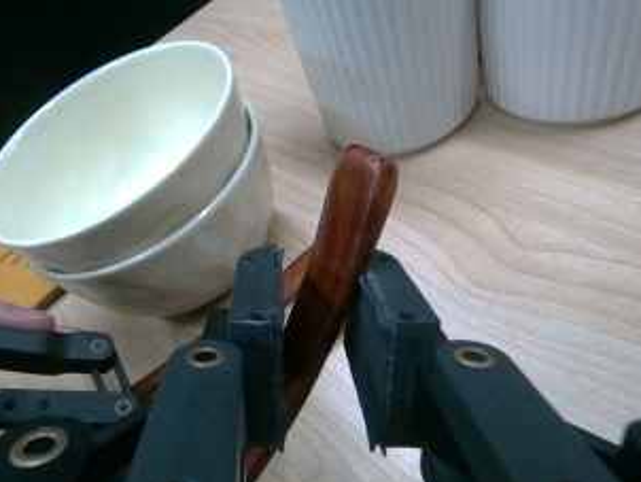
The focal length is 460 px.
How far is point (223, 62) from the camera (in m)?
0.187
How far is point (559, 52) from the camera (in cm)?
18.6
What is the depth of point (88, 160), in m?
0.237
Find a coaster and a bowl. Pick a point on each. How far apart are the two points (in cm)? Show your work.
Coaster: pixel (3, 277), depth ≈ 30.6 cm
Bowl: pixel (170, 279), depth ≈ 18.2 cm
Gap across the image ≈ 14.0 cm
Depth gap = 30.6 - 18.2 = 12.4 cm
Total distance = √(gap across the image² + depth gap²) = √(14.0² + 12.4²) = 18.7 cm
